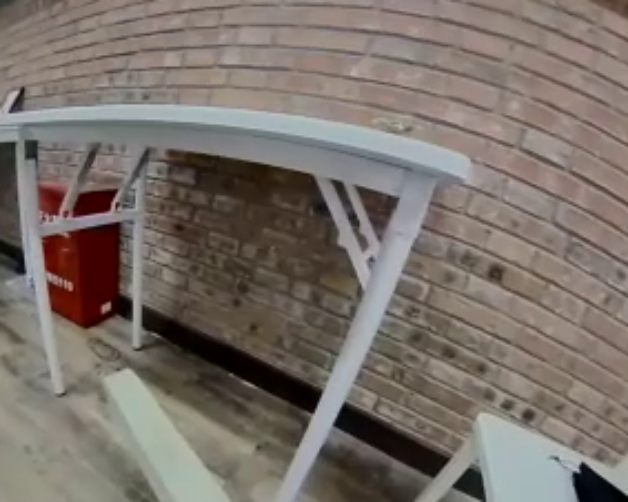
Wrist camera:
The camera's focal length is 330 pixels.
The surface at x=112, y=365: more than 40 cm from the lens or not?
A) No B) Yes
B) Yes

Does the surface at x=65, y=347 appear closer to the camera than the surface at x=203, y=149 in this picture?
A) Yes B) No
B) No

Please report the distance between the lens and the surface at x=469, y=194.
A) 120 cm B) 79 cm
B) 79 cm

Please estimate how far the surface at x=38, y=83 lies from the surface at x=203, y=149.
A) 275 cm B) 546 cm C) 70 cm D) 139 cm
D) 139 cm

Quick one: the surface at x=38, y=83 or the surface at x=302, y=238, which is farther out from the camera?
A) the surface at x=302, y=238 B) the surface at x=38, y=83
B) the surface at x=38, y=83

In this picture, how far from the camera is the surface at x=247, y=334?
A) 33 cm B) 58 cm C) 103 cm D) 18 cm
C) 103 cm

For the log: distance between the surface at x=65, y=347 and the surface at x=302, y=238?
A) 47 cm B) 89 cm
B) 89 cm

